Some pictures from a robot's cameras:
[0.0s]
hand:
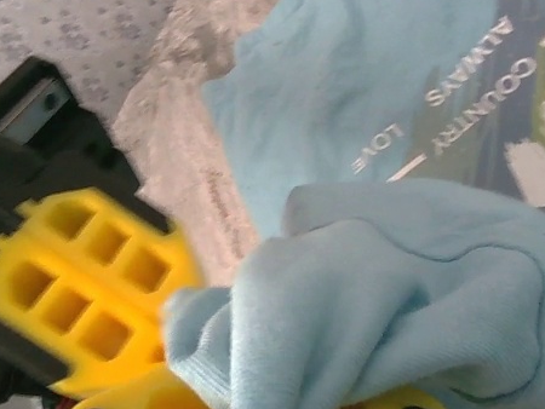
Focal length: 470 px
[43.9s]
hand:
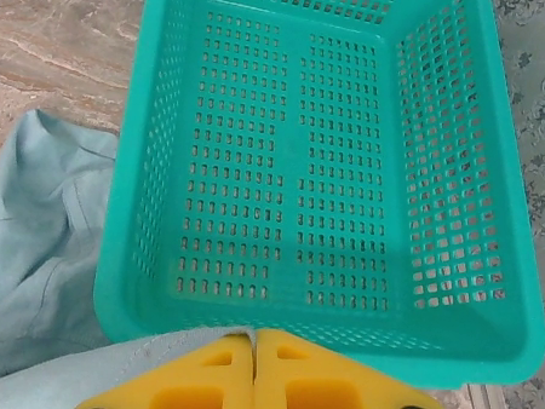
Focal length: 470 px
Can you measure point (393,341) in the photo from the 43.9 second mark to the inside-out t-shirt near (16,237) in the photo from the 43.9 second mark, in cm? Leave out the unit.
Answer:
24.7
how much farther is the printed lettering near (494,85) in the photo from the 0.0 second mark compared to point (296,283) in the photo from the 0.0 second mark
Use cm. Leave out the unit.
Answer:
22.0
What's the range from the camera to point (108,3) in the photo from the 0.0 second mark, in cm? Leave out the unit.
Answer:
71.1
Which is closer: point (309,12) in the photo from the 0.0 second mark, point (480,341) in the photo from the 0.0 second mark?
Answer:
point (480,341) in the photo from the 0.0 second mark
